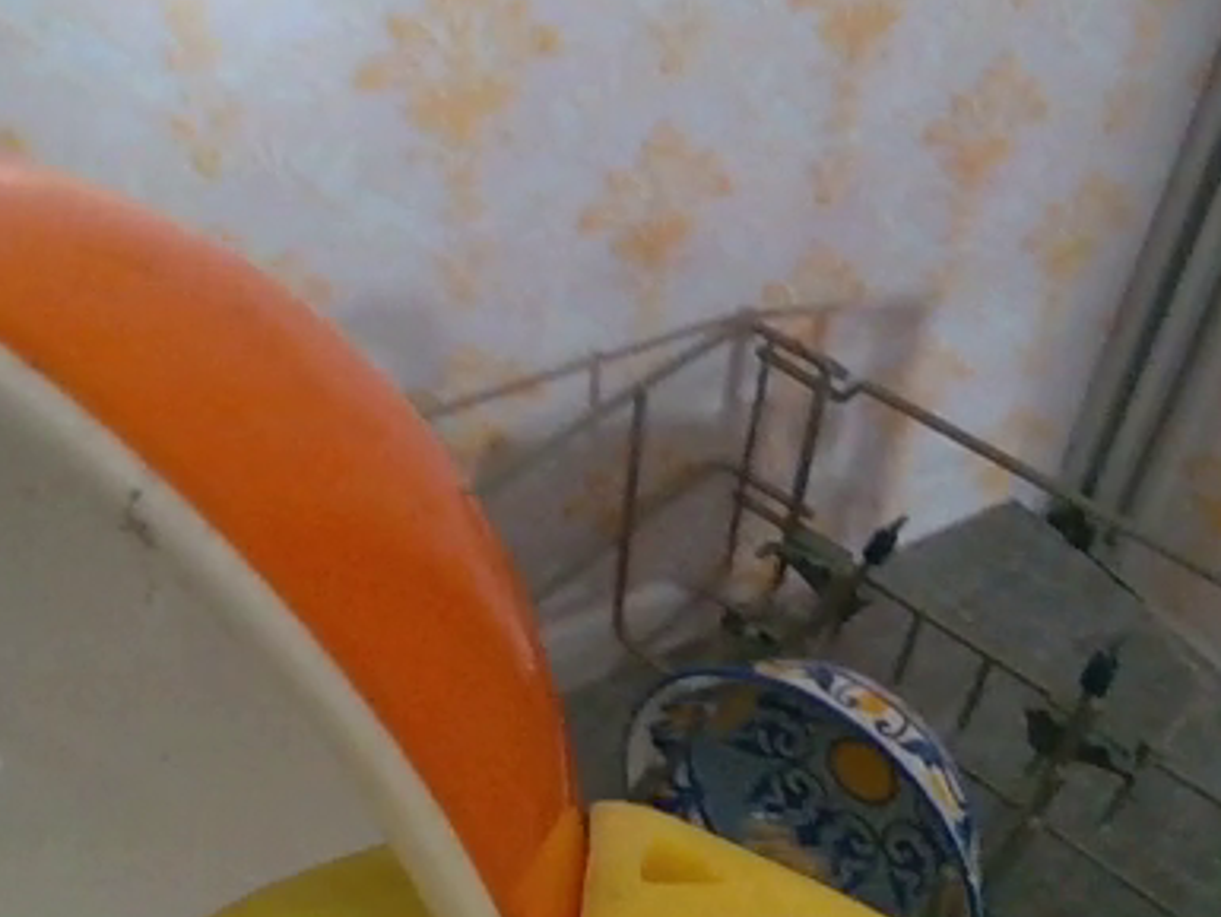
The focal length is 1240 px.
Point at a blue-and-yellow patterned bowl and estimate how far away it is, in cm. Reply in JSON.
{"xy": [794, 759], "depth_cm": 41.6}
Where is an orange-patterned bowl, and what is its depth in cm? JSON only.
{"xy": [14, 591], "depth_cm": 12.0}
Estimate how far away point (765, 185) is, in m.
0.42
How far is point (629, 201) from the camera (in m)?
0.40
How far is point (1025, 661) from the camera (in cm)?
54.7
